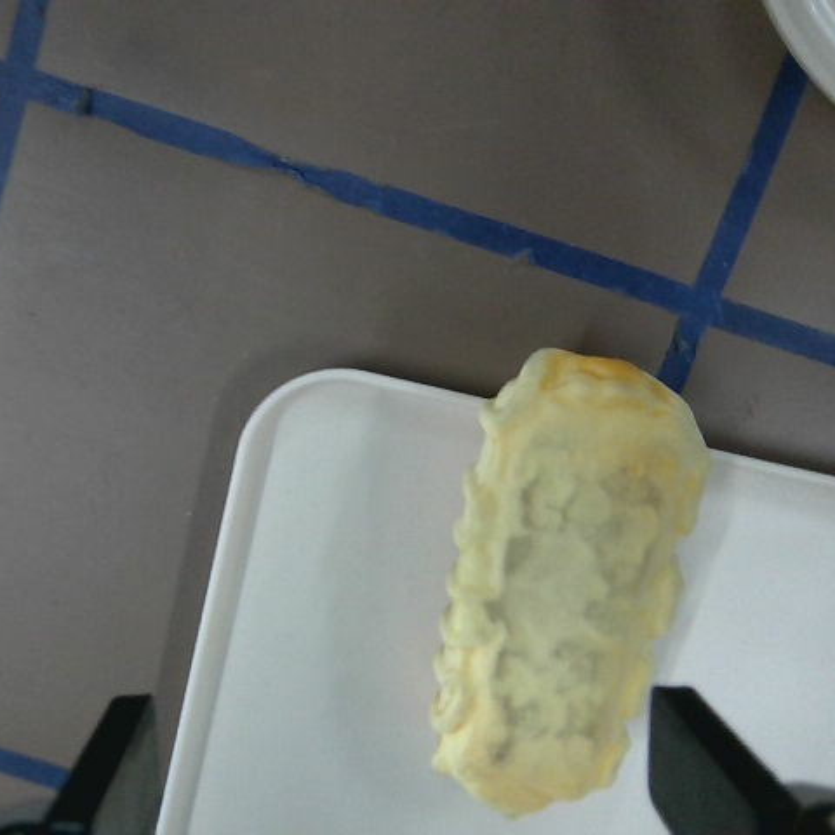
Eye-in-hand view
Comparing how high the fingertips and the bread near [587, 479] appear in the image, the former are lower.
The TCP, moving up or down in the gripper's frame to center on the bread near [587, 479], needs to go 0.032 meters up.
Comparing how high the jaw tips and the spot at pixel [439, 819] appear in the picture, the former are higher.
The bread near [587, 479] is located 0.101 meters from the end effector's fingertips.
